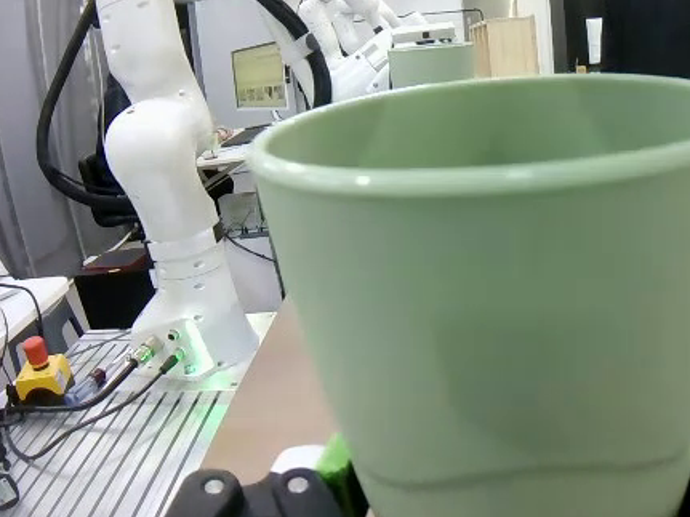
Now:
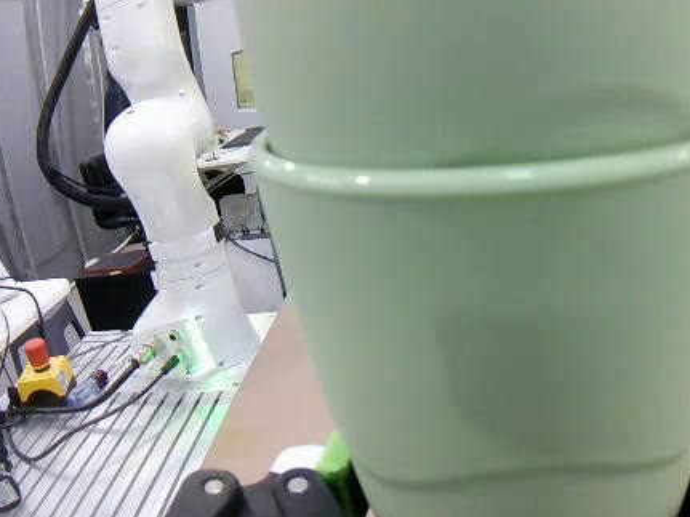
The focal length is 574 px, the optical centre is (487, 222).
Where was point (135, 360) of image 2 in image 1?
[133, 360]
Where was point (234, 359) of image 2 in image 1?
[233, 359]
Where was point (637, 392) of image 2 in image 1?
[637, 400]
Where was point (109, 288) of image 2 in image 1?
[108, 286]
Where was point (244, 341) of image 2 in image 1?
[243, 341]
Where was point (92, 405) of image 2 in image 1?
[90, 404]
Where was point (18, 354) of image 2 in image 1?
[16, 352]
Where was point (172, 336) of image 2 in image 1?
[170, 336]
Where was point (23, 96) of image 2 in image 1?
[23, 94]
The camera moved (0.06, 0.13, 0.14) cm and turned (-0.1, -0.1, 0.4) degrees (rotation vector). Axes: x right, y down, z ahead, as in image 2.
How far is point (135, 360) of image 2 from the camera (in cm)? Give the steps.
Match in image 1: (133, 360)
Lens distortion: too large to triangulate
Depth by eye: about 68.8 cm
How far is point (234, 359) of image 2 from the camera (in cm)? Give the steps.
Match in image 1: (233, 359)
Lens distortion: too large to triangulate
Depth by eye: about 77.6 cm
